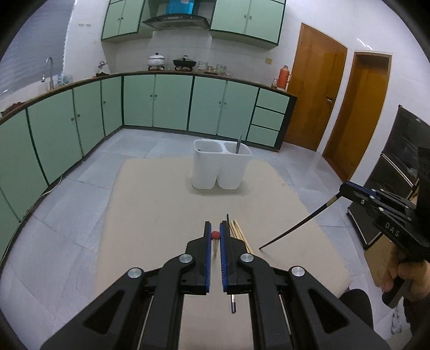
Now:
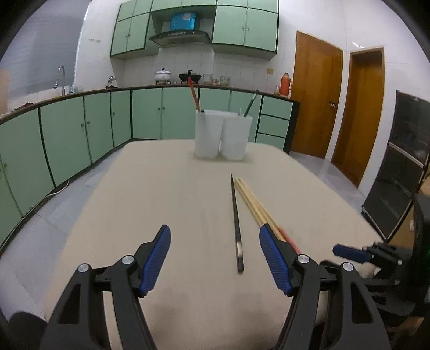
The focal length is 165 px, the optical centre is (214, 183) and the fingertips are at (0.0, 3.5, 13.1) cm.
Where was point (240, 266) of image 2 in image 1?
[233, 309]
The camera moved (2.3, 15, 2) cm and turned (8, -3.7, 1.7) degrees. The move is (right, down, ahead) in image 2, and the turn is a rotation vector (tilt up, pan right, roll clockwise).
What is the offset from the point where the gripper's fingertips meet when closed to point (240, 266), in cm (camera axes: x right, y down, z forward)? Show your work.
Match in image 1: (233, 309)
Lens distortion: too large to triangulate
Estimated depth ~ 17.1 cm
Right of the camera ~ 2.9 cm
Down from the camera ~ 9.5 cm
Offset = (right, down, depth) - fingertips = (2.9, 9.5, 17.1) - (0.0, 3.5, 13.1) = (2.9, 6.0, 4.0) cm
Would closing now pinch that exact spot? no
